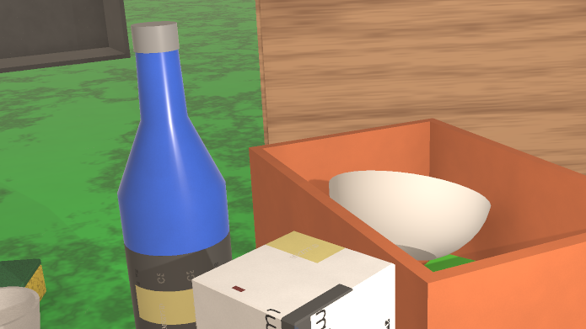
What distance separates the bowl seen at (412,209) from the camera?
21.9 inches or so.
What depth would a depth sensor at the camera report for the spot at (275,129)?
It's 30.0 inches away.
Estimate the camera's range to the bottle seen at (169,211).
About 18.2 inches from the camera.
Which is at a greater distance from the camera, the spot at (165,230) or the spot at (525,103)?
Probably the spot at (525,103).
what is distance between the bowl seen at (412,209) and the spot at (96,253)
Close to 17.5 inches.
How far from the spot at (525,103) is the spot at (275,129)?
Close to 11.0 inches.
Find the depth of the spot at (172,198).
Somewhere near 18.2 inches.
